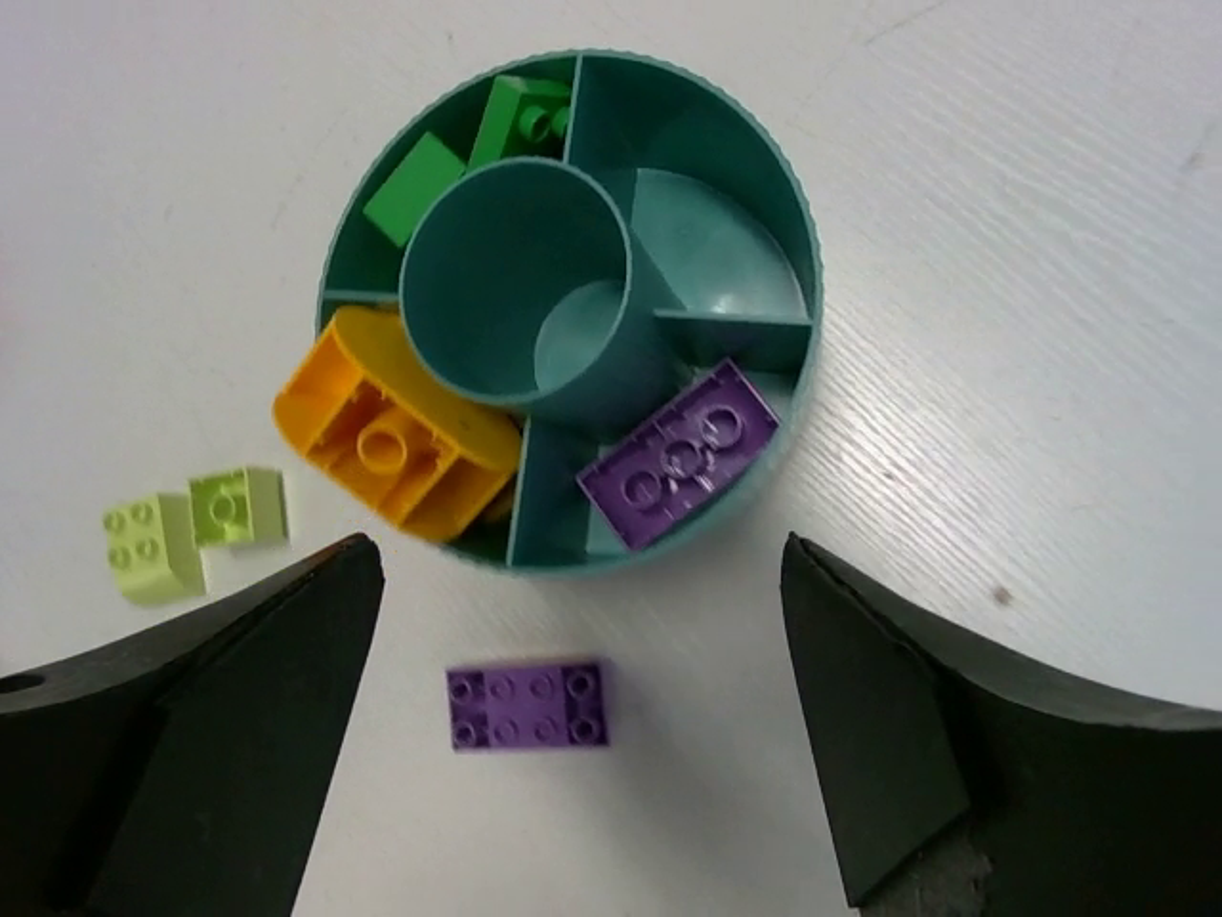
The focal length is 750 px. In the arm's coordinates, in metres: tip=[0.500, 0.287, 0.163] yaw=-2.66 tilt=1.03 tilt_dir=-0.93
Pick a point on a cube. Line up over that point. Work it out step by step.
Cube: at (149, 545)
Where the gripper would land: (694, 558)
Gap right in the picture ≈ -0.239 m
Gap up in the picture ≈ 0.004 m
Picture right, in the arm's axes = (cos(yaw), sin(yaw)) = (cos(-2.66), sin(-2.66)) = (-0.886, -0.463)
Picture up, in the arm's axes = (-sin(yaw), cos(yaw)) = (0.463, -0.886)
Move = gap right × picture right + gap up × picture up = -0.239 × (-0.886, -0.463) + 0.004 × (0.463, -0.886) = (0.214, 0.107) m
Goal = tip + move = (0.500, 0.287) + (0.214, 0.107) = (0.714, 0.394) m
Distance to move = √(0.214² + 0.107²) = 0.239 m
Lined up to begin with (within 0.02 m)? 0.239 ≥ 0.02, so no
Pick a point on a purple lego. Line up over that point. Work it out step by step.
Purple lego: at (701, 440)
Where the gripper would land: (694, 558)
Gap right in the picture ≈ 0.012 m
Gap up in the picture ≈ 0.036 m
Picture right, in the arm's axes = (cos(yaw), sin(yaw)) = (cos(-2.66), sin(-2.66)) = (-0.886, -0.463)
Picture up, in the arm's axes = (-sin(yaw), cos(yaw)) = (0.463, -0.886)
Move = gap right × picture right + gap up × picture up = 0.012 × (-0.886, -0.463) + 0.036 × (0.463, -0.886) = (0.006, -0.037) m
Goal = tip + move = (0.500, 0.287) + (0.006, -0.037) = (0.506, 0.250) m
Distance to move = √(0.006² + (-0.037)²) = 0.037 m
Lined up to begin with (within 0.02 m)? 0.037 ≥ 0.02, so no
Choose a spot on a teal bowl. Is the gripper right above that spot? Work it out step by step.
Teal bowl: at (694, 268)
Where the gripper would land: (694, 558)
Gap right in the picture ≈ 0.005 m
Gap up in the picture ≈ 0.103 m
Picture right, in the arm's axes = (cos(yaw), sin(yaw)) = (cos(-2.66), sin(-2.66)) = (-0.886, -0.463)
Picture up, in the arm's axes = (-sin(yaw), cos(yaw)) = (0.463, -0.886)
Move = gap right × picture right + gap up × picture up = 0.005 × (-0.886, -0.463) + 0.103 × (0.463, -0.886) = (0.043, -0.094) m
Goal = tip + move = (0.500, 0.287) + (0.043, -0.094) = (0.543, 0.193) m
Distance to move = √(0.043² + (-0.094)²) = 0.103 m
Lined up (within 0.02 m)? 0.103 ≥ 0.02, so no
